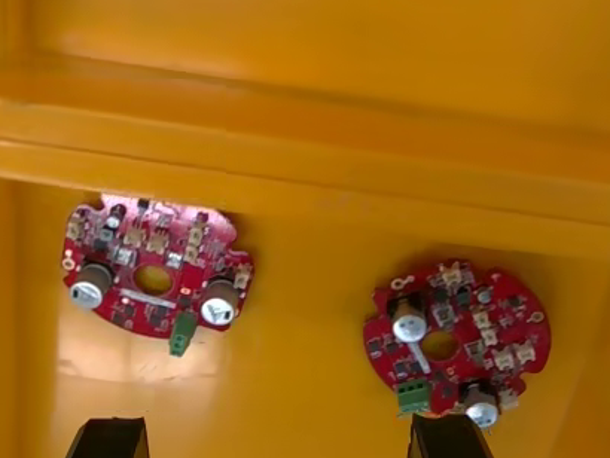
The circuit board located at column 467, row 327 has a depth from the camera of 290mm.
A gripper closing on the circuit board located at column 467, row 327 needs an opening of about 91mm.
